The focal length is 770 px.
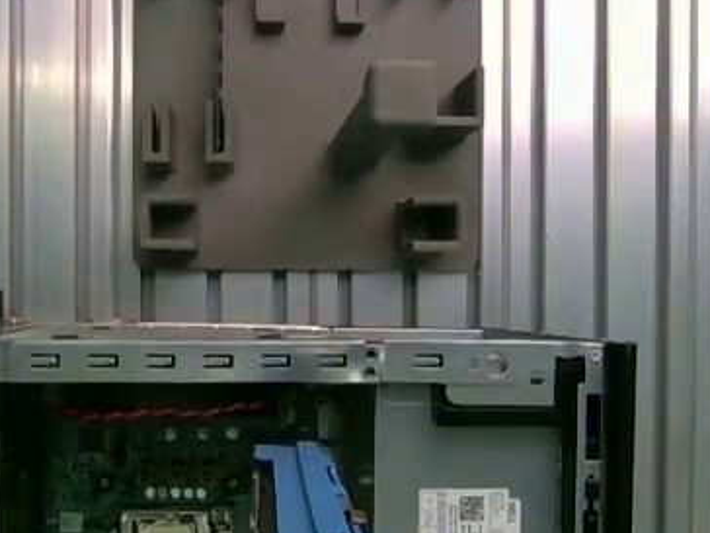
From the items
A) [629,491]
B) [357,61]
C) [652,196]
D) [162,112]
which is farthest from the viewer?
[652,196]

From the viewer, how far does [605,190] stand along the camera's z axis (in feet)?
1.64

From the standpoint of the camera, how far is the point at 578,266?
0.49 metres

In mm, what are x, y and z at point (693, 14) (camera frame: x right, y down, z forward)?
(208, -155, 513)

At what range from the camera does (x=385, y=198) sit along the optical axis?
472mm

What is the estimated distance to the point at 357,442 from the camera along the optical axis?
361 millimetres

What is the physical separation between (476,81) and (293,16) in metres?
0.11

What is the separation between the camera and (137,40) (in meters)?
0.45

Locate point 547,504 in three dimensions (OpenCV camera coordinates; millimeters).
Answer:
(79, 98, 322)

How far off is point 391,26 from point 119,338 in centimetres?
27.0

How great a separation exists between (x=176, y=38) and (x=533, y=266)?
255 millimetres

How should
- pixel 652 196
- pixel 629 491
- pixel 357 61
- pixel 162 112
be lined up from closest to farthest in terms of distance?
pixel 629 491 < pixel 162 112 < pixel 357 61 < pixel 652 196

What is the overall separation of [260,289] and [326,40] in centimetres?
15.3

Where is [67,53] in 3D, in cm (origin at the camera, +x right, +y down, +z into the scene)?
(-17.2, -12.7, 45.2)

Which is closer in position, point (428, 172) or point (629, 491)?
point (629, 491)

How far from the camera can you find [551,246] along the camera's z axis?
492mm

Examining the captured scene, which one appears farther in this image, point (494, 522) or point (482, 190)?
point (482, 190)

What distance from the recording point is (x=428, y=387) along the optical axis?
1.038 feet

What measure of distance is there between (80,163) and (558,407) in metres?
0.30

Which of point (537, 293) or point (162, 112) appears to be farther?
point (537, 293)

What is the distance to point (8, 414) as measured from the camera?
14.84 inches

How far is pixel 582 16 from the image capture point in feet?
1.65

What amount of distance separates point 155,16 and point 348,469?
11.12 inches
